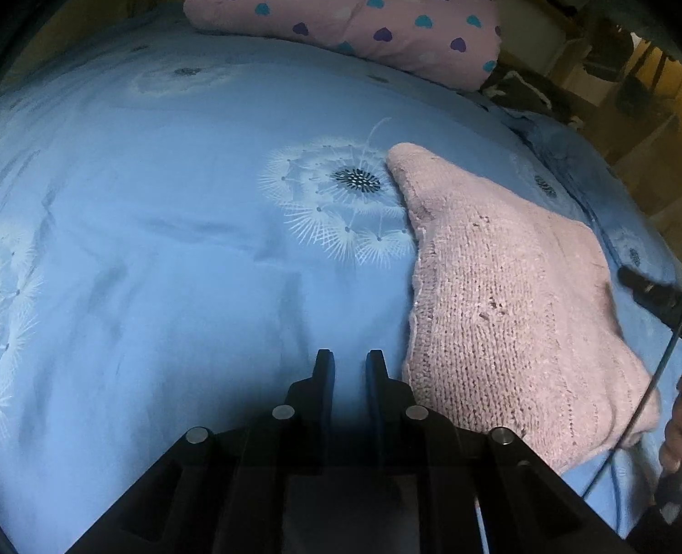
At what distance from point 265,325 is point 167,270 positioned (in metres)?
0.053

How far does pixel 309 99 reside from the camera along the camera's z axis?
0.268 m

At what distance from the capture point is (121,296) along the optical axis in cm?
9.4

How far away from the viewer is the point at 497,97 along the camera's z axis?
77.1cm

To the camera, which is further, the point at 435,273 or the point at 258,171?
the point at 258,171

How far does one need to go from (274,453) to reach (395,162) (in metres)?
0.205

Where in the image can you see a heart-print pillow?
[349,22]

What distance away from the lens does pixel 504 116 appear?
1.985 feet

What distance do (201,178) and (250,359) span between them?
0.381 feet

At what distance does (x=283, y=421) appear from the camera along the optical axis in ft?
0.235

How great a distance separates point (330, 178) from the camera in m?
0.187

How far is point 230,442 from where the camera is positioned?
0.213 feet

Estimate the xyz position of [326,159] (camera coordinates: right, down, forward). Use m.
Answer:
(-0.011, -0.089, 0.200)

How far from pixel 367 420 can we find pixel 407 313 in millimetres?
61

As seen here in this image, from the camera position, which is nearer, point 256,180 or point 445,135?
point 256,180

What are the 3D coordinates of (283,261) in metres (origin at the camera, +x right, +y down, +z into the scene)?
(-0.028, -0.008, 0.135)

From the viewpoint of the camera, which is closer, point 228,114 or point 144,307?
point 144,307

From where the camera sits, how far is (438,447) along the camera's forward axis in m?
0.060
